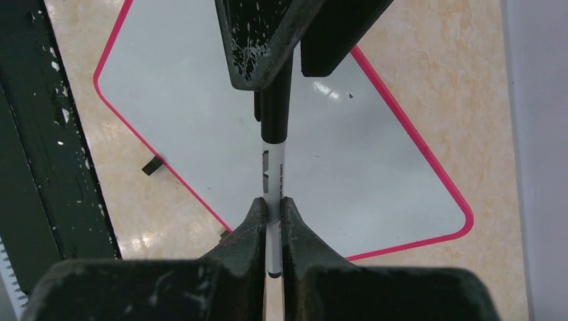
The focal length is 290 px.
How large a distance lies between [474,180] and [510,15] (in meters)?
0.309

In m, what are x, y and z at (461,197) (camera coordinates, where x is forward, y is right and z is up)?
(0.236, 0.146, -0.029)

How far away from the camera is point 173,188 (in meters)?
0.404

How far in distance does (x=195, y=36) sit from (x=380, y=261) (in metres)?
0.449

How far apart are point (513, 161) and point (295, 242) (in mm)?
646

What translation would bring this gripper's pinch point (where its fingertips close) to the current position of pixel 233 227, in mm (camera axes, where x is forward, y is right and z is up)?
(247, -66, -69)

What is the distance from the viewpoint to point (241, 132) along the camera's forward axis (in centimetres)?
29.0

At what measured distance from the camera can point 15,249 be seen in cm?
35.9

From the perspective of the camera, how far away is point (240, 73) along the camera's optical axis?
92 mm

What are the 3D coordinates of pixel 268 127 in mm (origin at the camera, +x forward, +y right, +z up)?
(114, -6, 14)

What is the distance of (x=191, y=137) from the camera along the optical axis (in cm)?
32.5

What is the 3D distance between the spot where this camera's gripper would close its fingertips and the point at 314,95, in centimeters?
11.9

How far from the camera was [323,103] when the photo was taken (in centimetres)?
23.7

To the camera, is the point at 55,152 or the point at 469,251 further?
the point at 469,251

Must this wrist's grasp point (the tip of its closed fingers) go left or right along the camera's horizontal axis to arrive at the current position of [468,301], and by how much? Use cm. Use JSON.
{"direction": "right", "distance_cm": 2.4}

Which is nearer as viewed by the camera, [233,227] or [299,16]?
[299,16]

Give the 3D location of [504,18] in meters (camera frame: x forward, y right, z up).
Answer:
(0.521, 0.401, 0.263)

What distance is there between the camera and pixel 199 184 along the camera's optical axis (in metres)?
0.371

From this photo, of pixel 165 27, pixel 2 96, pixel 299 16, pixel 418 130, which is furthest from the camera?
pixel 418 130

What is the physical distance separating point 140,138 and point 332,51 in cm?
32.3

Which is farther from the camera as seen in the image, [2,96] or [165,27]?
[2,96]

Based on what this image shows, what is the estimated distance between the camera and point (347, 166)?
262mm

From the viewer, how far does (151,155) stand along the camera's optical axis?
0.393 metres

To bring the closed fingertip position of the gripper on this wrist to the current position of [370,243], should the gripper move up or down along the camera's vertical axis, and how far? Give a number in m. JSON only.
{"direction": "down", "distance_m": 0.065}

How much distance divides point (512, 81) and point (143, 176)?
0.661 meters

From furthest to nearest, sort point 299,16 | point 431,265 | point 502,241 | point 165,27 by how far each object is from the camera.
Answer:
point 502,241, point 431,265, point 165,27, point 299,16

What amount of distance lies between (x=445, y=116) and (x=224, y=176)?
403mm
